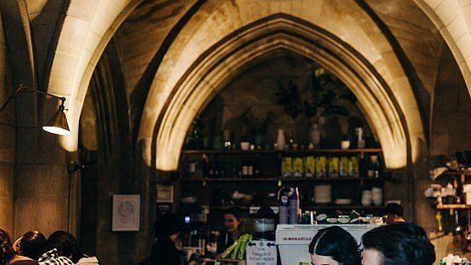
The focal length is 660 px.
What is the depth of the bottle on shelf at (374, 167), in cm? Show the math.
Opposite edges: (376, 154), (372, 177)
Real size ≈ 36.0 cm
Size in pixels = √((376 − 372)² + (177 − 154)²) = 23 px
Distance = focal length × real size / size in pixels = 660 × 36.0 / 23 = 1033.0 cm
